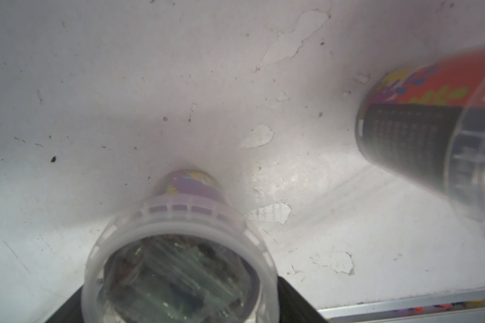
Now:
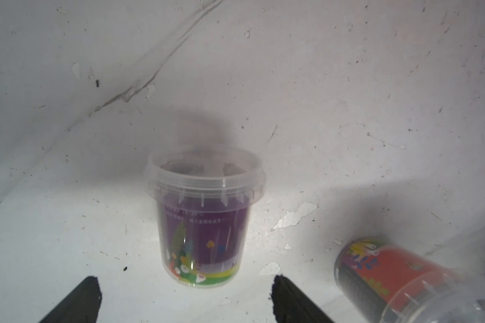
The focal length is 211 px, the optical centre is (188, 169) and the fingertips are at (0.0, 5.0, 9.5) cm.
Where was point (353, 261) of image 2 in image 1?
[389, 92]
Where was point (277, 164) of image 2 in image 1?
out of view
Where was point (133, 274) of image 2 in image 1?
[65, 166]
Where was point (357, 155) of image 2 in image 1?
out of view
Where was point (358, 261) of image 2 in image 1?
[398, 87]
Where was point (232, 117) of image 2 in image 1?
out of view
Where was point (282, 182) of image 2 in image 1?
out of view
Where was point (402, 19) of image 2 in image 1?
out of view
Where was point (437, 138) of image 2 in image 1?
out of view
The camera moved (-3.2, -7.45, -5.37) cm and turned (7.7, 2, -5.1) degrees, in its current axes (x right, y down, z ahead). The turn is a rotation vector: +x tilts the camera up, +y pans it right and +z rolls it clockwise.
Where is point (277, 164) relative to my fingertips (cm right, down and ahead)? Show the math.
Match in image 1: out of view, so can't triangulate
Depth ≈ 15.8 cm
Right of the camera = (x − centre x) × depth / focal length = (277 − 188) × 15.8 / 211 = 6.7 cm
Down from the camera = (y − centre y) × depth / focal length = (164 − 169) × 15.8 / 211 = -0.4 cm
Offset = (right, down, depth) − fingertips = (6.7, -0.4, 15.8) − (0.0, 5.0, 9.5) = (6.7, -5.4, 6.3) cm
Between the fingers? no
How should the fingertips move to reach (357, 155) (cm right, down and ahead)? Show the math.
Match in image 1: out of view, so can't triangulate
Depth ≈ 15.5 cm
Right of the camera = (x − centre x) × depth / focal length = (357 − 188) × 15.5 / 211 = 12.4 cm
Down from the camera = (y − centre y) × depth / focal length = (155 − 169) × 15.5 / 211 = -1.0 cm
Offset = (right, down, depth) − fingertips = (12.4, -1.0, 15.5) − (0.0, 5.0, 9.5) = (12.4, -6.0, 6.0) cm
Between the fingers? no
